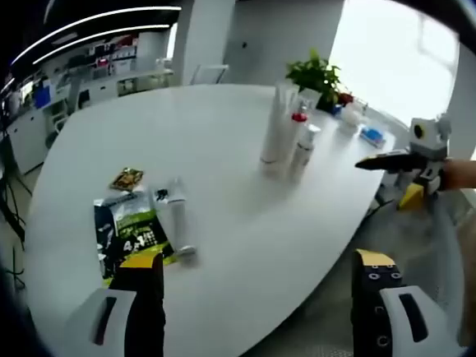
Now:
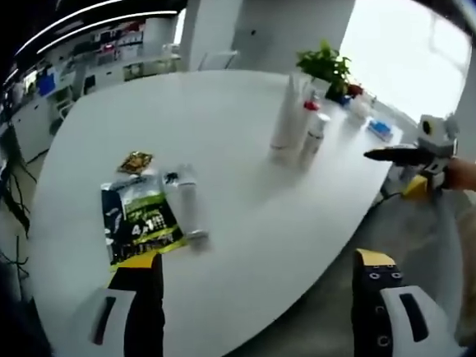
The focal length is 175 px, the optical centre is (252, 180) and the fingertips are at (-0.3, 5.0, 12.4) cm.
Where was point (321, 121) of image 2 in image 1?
[311, 132]
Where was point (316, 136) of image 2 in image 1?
[306, 148]
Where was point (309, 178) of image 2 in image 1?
[301, 190]
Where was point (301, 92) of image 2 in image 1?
[288, 104]
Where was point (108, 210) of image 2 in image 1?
[100, 226]
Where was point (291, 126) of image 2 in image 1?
[280, 138]
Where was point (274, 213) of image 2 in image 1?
[266, 227]
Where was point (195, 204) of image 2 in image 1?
[185, 220]
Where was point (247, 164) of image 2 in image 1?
[237, 179]
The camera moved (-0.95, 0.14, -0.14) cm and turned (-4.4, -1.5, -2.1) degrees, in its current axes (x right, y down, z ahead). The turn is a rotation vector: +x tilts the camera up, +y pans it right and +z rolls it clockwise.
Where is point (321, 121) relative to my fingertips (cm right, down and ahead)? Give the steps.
Same point in image 1: (311, 132)
Lens distortion: small
Without the rotation = (311, 132) rotated by (4.4, 1.5, 2.1) degrees = (320, 119)
Parallax in y = 119 - 121 = -2 px, too small to triangulate
Depth by eye ≈ 29.3 cm
Right of the camera ≈ 12.9 cm
Down from the camera ≈ -10.9 cm
From the fingertips = (right, down, depth) - fingertips = (12.9, -10.9, 29.3) - (-0.3, 5.0, 12.4) = (13.2, -15.9, 16.9) cm
Would closing now pinch that exact spot? no
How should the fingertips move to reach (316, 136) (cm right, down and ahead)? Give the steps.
Same point in image 1: (306, 148)
Lens distortion: small
Without the rotation = (306, 148) rotated by (4.4, 1.5, 2.1) degrees = (313, 136)
Parallax in x = 313 - 316 = -3 px, too small to triangulate
Depth by eye ≈ 30.9 cm
Right of the camera ≈ 12.3 cm
Down from the camera ≈ -8.2 cm
From the fingertips = (right, down, depth) - fingertips = (12.3, -8.2, 30.9) - (-0.3, 5.0, 12.4) = (12.6, -13.2, 18.5) cm
Would closing now pinch that exact spot? no
